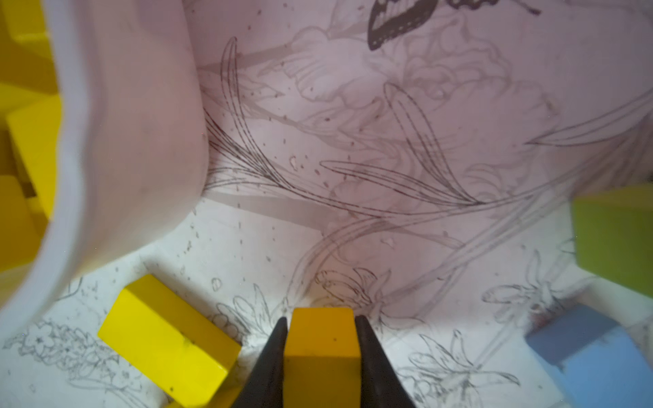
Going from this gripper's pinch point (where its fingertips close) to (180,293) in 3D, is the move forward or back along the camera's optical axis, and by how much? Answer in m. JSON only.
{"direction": "forward", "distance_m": 0.024}

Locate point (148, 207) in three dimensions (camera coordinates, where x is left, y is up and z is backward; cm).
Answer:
(5.2, -0.2, -6.9)

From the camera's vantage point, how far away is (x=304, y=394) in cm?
7.2

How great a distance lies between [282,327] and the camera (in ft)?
0.287

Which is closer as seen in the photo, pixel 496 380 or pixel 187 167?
pixel 187 167

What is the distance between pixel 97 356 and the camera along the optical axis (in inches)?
5.03

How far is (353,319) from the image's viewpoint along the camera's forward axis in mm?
83

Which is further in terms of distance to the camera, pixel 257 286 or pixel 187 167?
pixel 257 286

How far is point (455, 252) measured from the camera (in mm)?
104

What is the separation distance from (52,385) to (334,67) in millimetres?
226

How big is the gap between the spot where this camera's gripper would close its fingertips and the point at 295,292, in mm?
23

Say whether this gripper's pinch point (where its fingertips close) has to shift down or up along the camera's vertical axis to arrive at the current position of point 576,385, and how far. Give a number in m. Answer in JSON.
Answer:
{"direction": "down", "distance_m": 0.017}

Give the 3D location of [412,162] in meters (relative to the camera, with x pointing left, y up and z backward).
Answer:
(-0.041, 0.015, -0.101)

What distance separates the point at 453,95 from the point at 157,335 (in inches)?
6.46

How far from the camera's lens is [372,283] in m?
0.109

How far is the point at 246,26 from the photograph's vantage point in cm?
10.2

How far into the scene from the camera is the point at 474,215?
101 millimetres

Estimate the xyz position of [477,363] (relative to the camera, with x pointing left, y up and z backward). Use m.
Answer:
(-0.074, -0.072, -0.108)

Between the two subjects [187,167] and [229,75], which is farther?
[229,75]

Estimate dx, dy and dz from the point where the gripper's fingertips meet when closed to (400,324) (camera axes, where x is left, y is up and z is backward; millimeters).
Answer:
(-38, -5, -14)

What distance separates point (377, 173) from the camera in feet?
0.339

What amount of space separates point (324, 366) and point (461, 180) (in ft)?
0.286

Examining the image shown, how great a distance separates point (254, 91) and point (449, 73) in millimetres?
84

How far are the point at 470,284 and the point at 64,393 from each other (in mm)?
229

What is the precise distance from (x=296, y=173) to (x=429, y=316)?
3.46 inches
